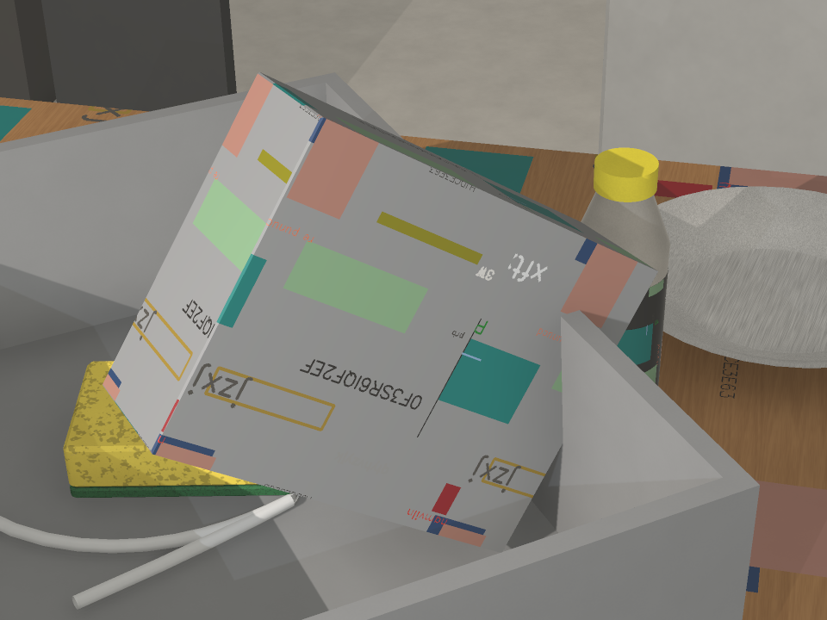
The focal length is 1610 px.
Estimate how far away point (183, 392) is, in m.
0.613
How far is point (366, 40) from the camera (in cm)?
283.0
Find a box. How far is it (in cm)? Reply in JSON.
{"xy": [366, 324], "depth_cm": 64.1}
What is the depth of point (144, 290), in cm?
90.0
